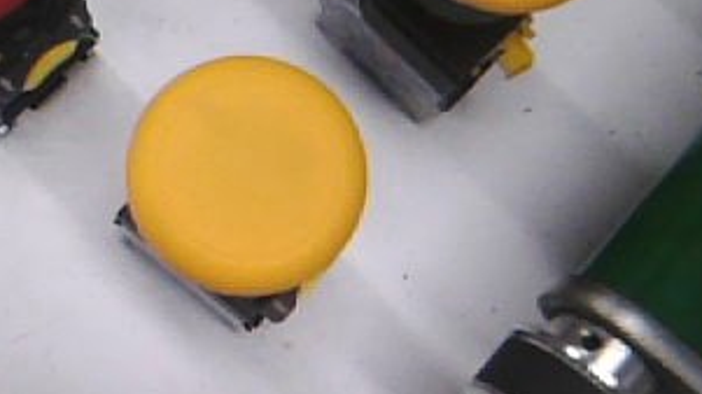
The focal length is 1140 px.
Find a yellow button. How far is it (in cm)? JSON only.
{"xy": [243, 157], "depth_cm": 18.0}
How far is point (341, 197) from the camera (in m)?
0.180
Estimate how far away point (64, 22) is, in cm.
21.9
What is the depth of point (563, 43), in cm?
26.3
